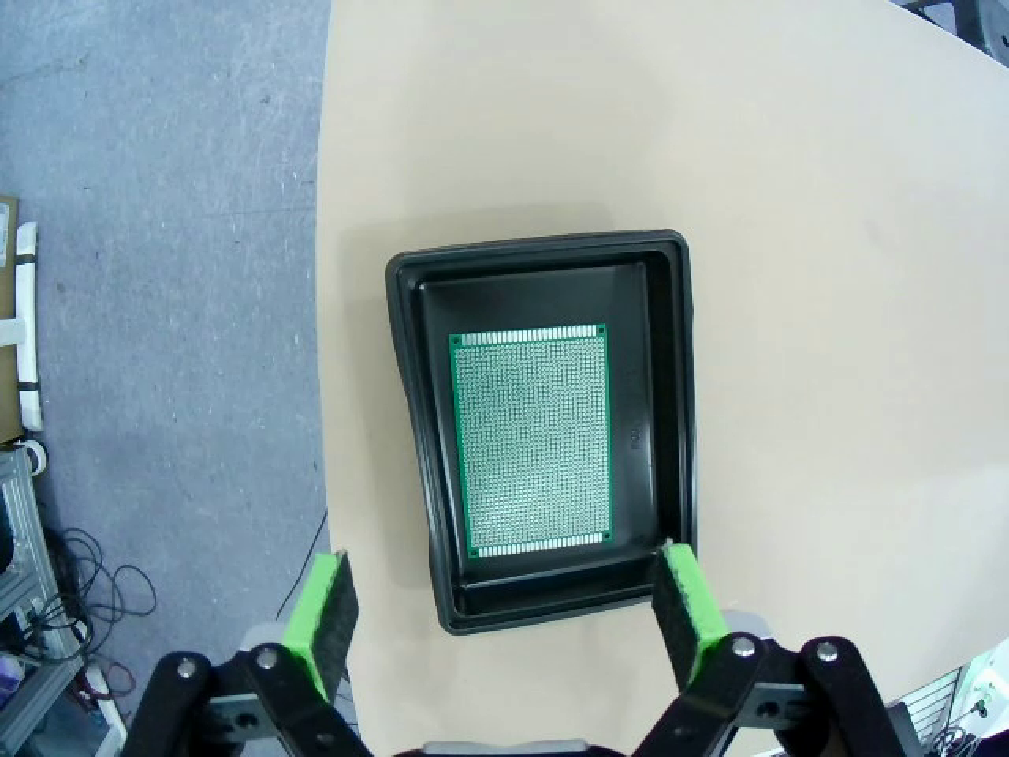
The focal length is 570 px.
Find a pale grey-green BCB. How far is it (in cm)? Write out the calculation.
Location: (528, 443)
Edge pixels: (527, 330), (542, 549)
Size in pixels = √((542 − 527)² + (549 − 330)²) = 220 px
True size ≈ 11.8 cm
Distance from the camera = focal length × true size ÷ size in pixels = 570 × 11.8 ÷ 220 = 30.6 cm
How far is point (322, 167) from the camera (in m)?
0.254
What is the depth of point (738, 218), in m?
0.287
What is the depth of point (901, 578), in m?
0.355
